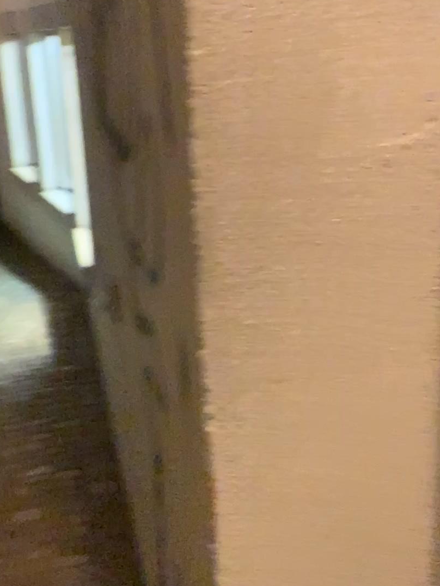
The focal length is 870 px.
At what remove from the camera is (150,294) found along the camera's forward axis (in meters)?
1.07

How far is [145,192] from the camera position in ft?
3.39

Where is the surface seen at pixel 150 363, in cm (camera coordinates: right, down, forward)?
(-9, 9, 116)

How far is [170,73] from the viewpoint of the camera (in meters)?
0.83

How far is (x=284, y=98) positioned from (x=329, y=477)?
1.31 ft

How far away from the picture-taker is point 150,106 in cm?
95

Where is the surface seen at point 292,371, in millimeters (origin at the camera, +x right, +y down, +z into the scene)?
(75, 81, 906)

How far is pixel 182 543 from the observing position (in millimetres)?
977

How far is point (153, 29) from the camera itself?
870mm

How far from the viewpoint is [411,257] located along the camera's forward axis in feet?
2.81

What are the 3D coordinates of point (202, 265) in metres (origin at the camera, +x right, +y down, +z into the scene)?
(-0.02, -0.03, 0.87)

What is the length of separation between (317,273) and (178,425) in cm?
22

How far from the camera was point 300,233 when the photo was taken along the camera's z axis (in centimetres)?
86

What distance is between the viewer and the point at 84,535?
96.6 inches
